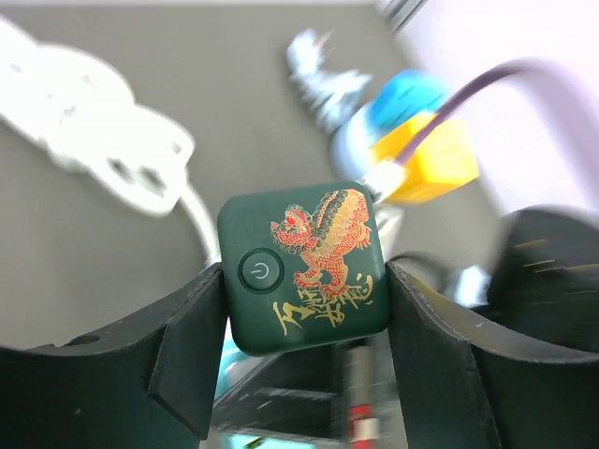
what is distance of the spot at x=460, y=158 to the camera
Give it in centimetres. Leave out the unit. 32
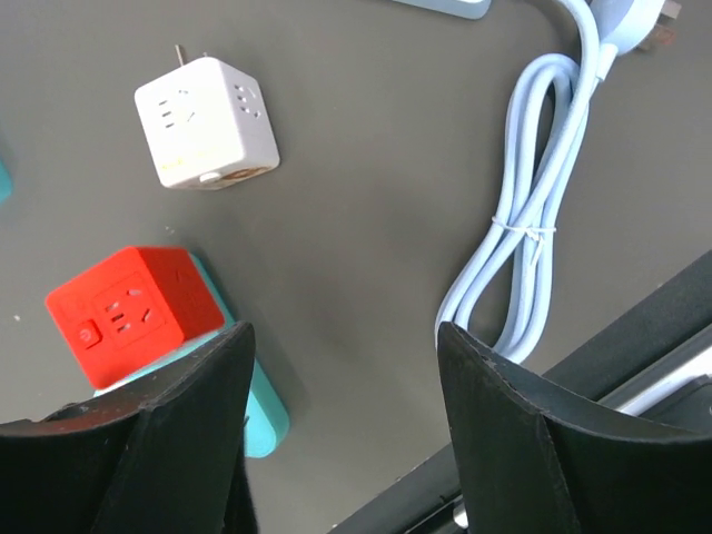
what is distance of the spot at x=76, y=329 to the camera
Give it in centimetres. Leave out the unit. 23
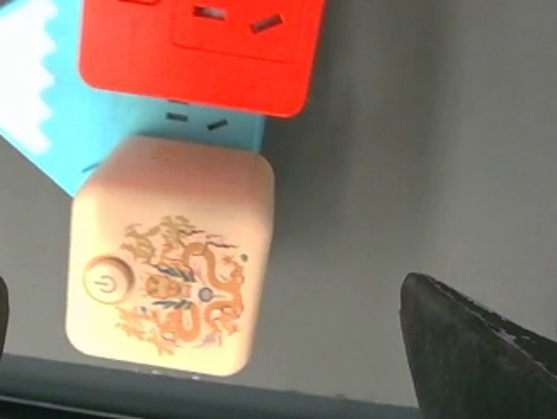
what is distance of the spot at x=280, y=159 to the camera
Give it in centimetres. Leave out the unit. 26
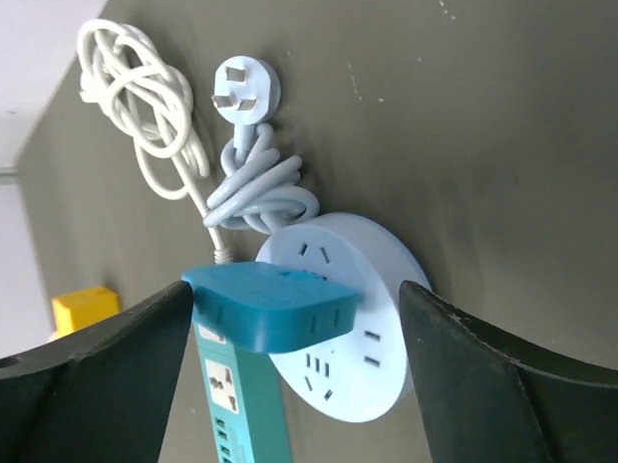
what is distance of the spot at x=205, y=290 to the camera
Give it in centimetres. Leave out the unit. 14
